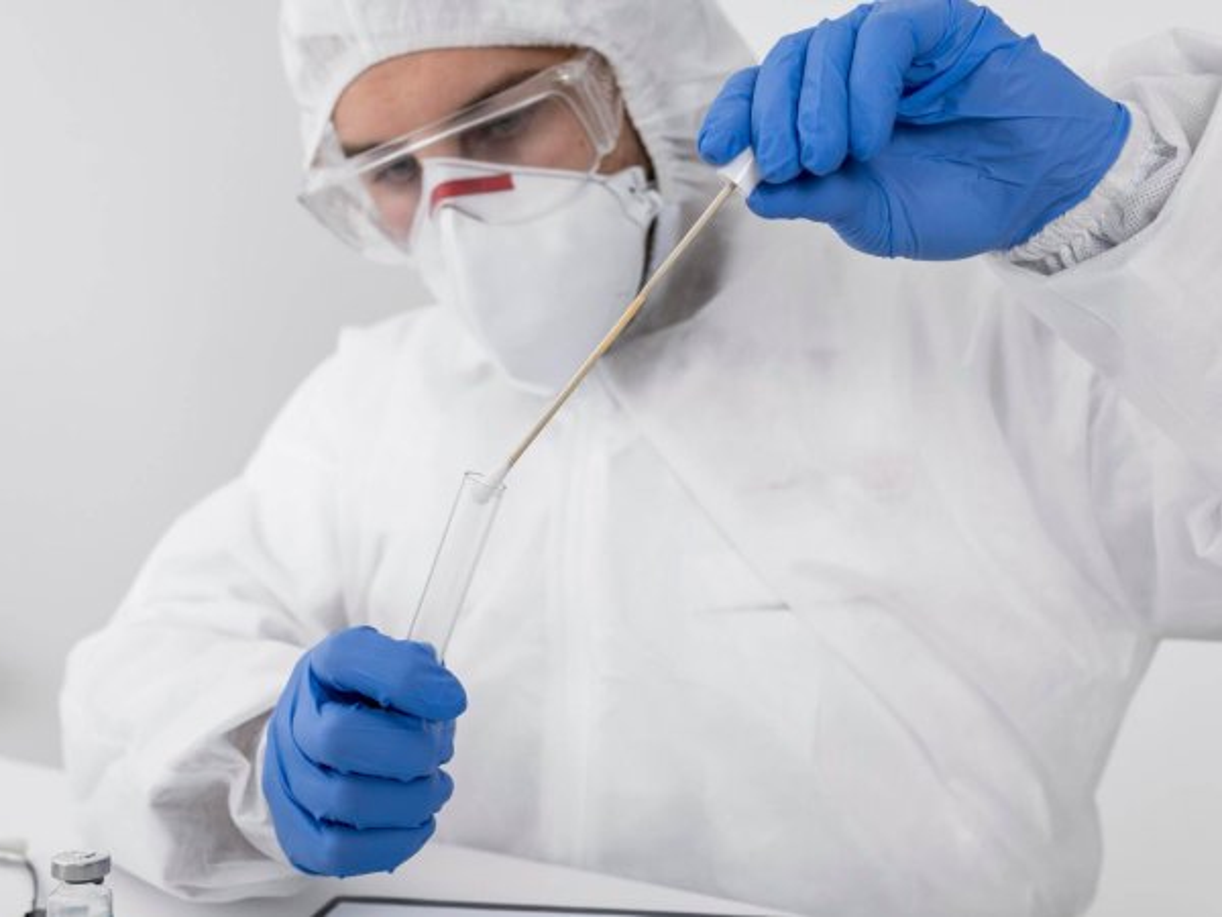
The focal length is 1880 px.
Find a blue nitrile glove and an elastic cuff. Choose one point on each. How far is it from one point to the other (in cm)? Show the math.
Blue nitrile glove: pixel (361, 752), depth ≈ 73.7 cm
Elastic cuff: pixel (1108, 204), depth ≈ 72.8 cm
Gap in the image plane ≈ 36.1 cm
Depth gap = 73.7 − 72.8 = 0.9 cm
Straight-line distance = √(gap in the image plane² + depth gap²) = √(36.1² + 0.9²) = 36.1 cm
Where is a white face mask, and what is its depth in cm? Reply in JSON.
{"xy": [534, 259], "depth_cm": 86.9}
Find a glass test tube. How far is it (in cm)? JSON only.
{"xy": [457, 561], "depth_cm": 71.9}
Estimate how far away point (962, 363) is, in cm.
86.9
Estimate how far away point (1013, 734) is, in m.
0.855
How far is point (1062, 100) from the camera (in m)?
0.719
